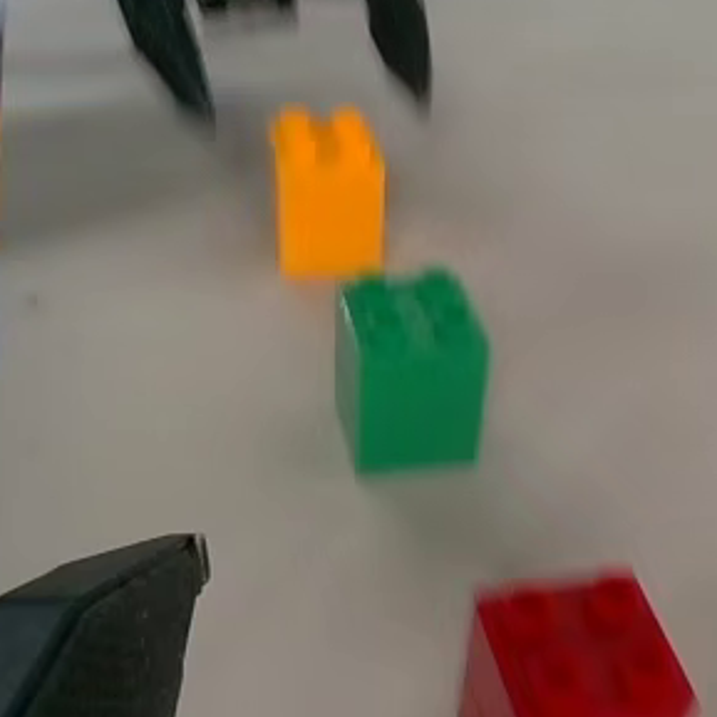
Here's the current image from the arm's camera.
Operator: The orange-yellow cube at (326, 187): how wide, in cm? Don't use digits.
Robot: Three centimetres.
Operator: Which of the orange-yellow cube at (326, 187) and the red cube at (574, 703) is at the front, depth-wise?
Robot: The red cube.
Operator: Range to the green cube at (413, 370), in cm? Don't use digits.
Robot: Twenty-two centimetres.
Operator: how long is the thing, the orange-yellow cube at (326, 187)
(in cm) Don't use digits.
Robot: Five centimetres.
